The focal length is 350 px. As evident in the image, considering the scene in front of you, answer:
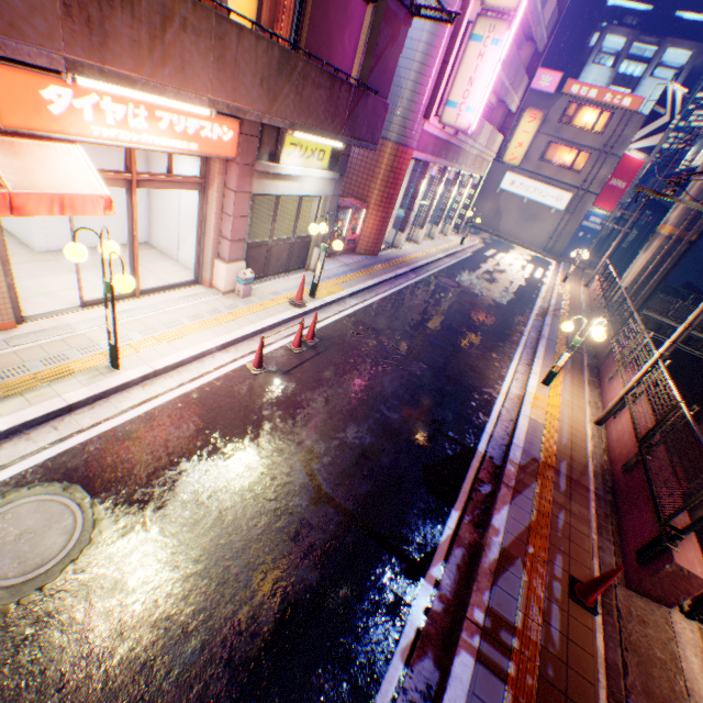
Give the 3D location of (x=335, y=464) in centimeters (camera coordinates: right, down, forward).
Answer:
(-28, 197, 614)

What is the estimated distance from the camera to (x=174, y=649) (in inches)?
142

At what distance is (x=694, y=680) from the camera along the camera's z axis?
174 inches

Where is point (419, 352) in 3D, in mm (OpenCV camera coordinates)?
(2001, 16, 10414)

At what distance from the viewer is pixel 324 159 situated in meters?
10.1

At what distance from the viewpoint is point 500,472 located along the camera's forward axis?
7121 millimetres

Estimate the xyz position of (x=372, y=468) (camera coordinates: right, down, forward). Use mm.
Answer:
(384, 2098, 6305)

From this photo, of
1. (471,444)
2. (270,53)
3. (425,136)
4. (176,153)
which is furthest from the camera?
(425,136)

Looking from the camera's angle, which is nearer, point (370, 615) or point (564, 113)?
point (370, 615)

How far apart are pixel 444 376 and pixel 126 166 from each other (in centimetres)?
858

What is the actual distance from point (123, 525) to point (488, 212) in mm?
38510

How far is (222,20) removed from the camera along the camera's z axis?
17.1 feet

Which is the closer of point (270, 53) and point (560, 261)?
point (270, 53)

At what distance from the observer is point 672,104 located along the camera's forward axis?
27625 millimetres

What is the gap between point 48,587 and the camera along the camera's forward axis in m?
3.73

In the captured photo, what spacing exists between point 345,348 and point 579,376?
8273 millimetres

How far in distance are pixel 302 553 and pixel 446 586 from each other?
2085mm

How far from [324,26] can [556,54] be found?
60.7 m

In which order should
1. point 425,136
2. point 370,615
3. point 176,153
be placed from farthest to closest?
point 425,136
point 176,153
point 370,615

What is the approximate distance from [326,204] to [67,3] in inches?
316

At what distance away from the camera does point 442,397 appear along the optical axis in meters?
8.81

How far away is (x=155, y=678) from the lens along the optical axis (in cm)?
341

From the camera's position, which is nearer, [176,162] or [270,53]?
[270,53]
